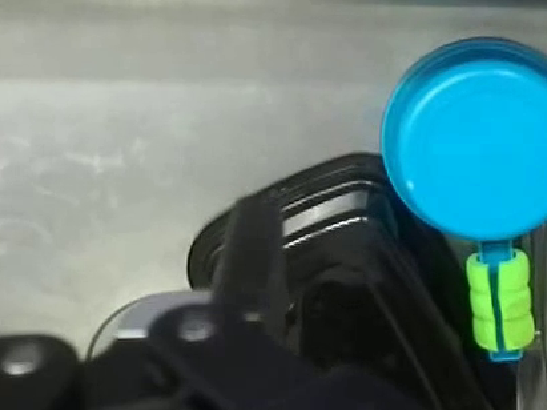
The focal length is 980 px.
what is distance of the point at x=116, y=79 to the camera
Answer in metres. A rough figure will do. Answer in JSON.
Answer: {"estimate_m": 0.58}
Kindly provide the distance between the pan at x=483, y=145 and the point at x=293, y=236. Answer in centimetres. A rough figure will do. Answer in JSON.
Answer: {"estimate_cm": 12}
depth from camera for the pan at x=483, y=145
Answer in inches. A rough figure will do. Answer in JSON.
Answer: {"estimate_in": 21}
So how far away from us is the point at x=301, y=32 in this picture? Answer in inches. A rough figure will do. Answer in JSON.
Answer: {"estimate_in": 22}
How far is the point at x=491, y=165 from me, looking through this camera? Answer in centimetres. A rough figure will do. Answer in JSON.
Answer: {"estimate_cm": 53}
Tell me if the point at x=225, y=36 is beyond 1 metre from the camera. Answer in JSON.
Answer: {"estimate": false}
